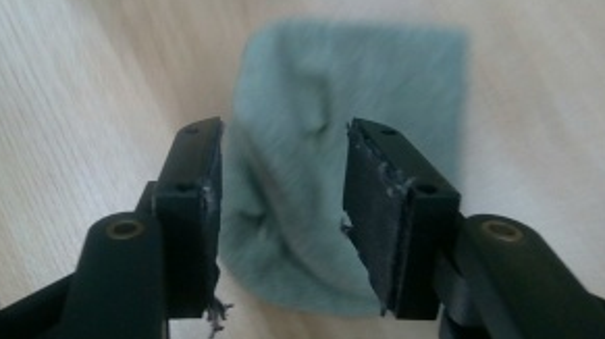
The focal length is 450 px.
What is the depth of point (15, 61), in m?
0.15
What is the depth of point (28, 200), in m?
0.14
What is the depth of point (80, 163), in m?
0.14
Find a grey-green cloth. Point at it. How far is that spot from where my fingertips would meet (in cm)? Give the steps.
Where the fingertips would meet: at (276, 163), depth ≈ 11.2 cm
Grey-green cloth: at (327, 71), depth ≈ 13.8 cm
Forward = object depth − fingertip depth = 13.8 − 11.2 = 2.6 cm
Right of the fingertips ≈ 1.8 cm
Down from the fingertips ≈ -2.6 cm
Distance = √(forward² + right² + down²) = √(2.6² + 1.8² + (-2.6)²) = 4.1 cm
